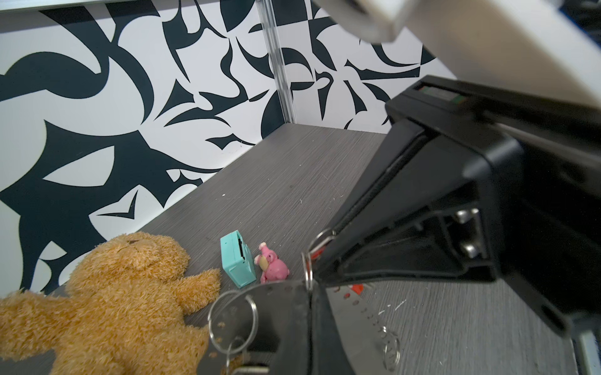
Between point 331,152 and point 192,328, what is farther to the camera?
point 331,152

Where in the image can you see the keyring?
(210, 321)

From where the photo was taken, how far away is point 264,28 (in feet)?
2.327

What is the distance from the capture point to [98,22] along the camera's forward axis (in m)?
0.408

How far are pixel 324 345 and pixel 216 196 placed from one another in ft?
1.749

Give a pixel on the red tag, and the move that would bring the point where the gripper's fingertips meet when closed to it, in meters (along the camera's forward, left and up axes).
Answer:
[318,252], offset (0.007, -0.006, 0.018)

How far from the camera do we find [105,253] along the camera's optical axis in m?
0.281

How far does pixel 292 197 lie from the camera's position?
0.480 m

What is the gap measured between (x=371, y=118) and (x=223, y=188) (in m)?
0.502

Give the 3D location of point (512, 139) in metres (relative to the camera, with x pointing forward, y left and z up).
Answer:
(0.061, -0.059, 0.011)

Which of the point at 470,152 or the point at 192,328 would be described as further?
the point at 192,328

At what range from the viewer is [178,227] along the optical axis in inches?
18.55

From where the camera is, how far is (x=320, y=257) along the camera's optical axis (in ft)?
0.325

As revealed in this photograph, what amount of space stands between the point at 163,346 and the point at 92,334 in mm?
77

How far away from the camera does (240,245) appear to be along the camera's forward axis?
0.336 m

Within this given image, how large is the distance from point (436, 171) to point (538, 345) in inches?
11.91

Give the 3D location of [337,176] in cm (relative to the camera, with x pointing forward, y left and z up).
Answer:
(50.8, -7.2, 0.7)

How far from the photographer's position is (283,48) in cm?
74.1
